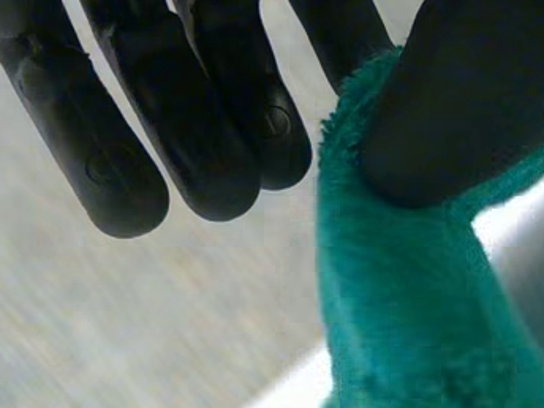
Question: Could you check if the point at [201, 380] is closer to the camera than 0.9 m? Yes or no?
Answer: yes

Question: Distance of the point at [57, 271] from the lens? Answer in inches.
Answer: 23.7 in

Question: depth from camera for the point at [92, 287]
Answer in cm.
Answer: 60.7 cm

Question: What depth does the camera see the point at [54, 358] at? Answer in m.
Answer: 0.606 m

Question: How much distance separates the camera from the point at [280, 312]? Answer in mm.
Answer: 631 mm

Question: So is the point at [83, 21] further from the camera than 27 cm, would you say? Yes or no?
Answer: yes

